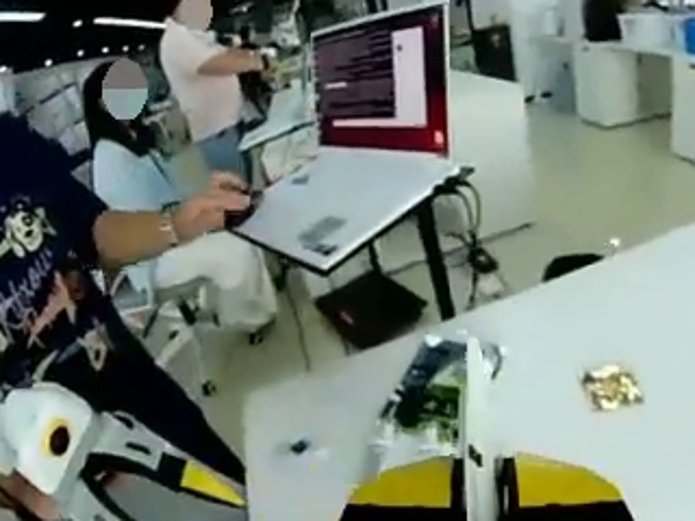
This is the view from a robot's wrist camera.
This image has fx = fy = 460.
**Question:** From this vantage point, how far off is pixel [233, 163]?
**Answer:** 2.38 metres

**Question:** Compute the depth of pixel [617, 302] in camera coordinates.
**Answer:** 0.56 metres

**Question:** Compute the depth of pixel [320, 302] in camera coordinates.
**Answer:** 2.07 metres

**Question:** If you stretched a string from pixel [639, 407] straight to pixel [617, 302], how long would it be?
**Answer:** 0.19 metres

